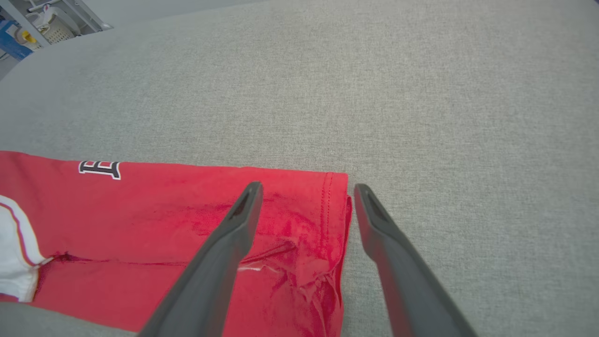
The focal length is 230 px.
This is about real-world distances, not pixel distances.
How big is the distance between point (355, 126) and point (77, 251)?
27.8cm

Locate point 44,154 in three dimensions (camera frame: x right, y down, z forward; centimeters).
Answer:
(-32.2, -1.6, 27.8)

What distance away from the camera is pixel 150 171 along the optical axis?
216mm

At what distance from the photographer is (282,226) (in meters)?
0.174

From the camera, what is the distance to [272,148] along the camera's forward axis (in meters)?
0.210

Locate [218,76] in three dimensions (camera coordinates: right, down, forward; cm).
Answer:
(-8.9, -10.1, 25.7)

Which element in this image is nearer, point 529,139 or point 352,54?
point 529,139

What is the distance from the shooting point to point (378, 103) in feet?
0.686

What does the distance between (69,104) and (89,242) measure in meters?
0.223

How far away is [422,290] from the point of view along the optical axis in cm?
6.0

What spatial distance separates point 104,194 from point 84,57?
0.289m

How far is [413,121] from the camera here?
197 mm

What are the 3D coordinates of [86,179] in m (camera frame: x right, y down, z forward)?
(-0.216, 0.012, 0.229)

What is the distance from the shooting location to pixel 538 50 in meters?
0.205

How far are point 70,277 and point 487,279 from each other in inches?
13.29

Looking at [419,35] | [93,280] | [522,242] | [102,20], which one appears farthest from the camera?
[102,20]

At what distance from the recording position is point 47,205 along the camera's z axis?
225 mm

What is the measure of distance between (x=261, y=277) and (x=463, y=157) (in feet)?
0.595

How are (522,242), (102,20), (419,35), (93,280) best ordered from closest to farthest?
(522,242), (93,280), (419,35), (102,20)

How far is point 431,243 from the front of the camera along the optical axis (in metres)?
0.162

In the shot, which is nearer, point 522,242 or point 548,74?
point 522,242

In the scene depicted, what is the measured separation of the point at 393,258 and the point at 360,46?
23.3 cm

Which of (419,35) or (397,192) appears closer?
(397,192)
